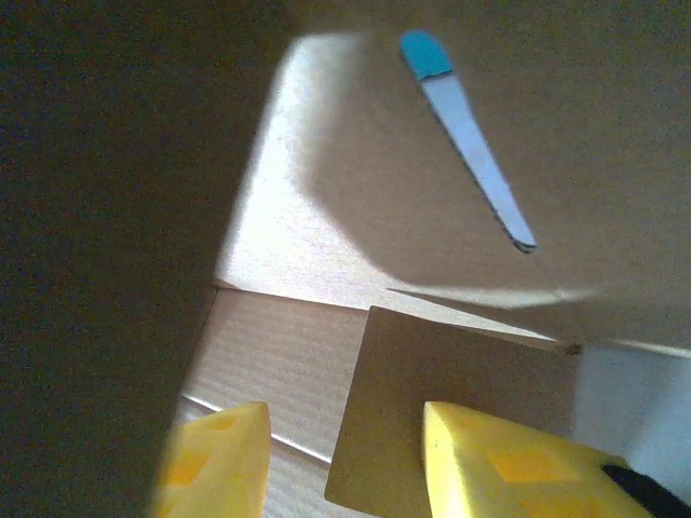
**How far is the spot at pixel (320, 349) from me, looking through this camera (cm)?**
14.7 centimeters

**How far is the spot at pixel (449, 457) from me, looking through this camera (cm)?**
7.4 centimeters

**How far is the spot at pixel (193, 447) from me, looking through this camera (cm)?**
7.1 centimeters

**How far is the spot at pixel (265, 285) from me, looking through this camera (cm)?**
15.4 centimeters

